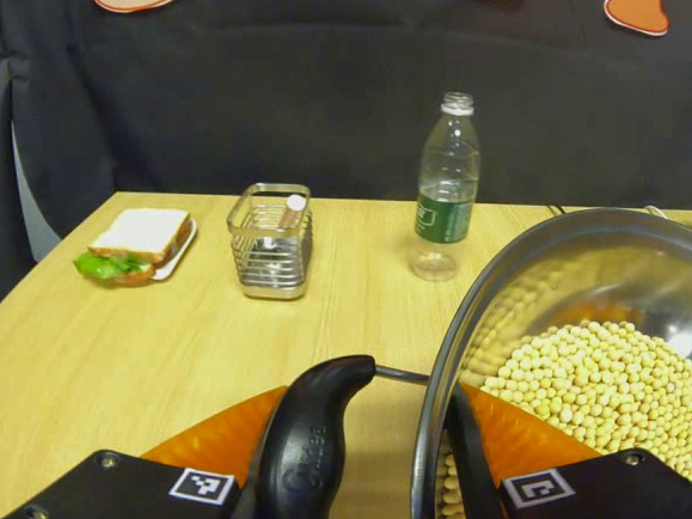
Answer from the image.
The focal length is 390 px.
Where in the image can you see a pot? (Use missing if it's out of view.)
x=630, y=336
